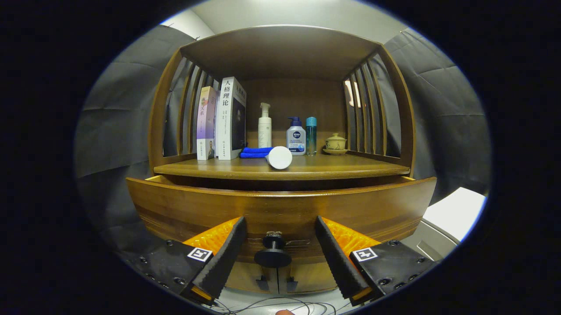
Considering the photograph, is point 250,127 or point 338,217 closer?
point 338,217

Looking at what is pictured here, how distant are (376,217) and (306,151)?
35.4cm

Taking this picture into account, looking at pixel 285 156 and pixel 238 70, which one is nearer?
pixel 285 156

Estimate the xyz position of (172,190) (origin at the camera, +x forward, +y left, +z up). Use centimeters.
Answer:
(13.3, 13.6, -3.7)

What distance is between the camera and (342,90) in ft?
1.645

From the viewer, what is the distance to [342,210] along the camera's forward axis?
139 millimetres

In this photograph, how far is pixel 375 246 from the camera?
6.5 centimetres

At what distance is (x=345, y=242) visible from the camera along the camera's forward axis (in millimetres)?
88

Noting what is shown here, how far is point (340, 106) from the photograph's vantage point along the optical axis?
0.520 meters

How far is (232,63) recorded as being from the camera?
34.7 cm

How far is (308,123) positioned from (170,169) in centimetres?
40.9

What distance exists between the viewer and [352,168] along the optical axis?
23.7 centimetres

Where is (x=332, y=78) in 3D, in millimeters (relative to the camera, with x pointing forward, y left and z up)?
(479, -205, 411)

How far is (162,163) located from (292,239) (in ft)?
1.020

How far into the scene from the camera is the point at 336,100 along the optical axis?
1.696 ft

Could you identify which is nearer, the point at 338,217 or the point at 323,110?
the point at 338,217

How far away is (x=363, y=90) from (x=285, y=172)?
1.383ft
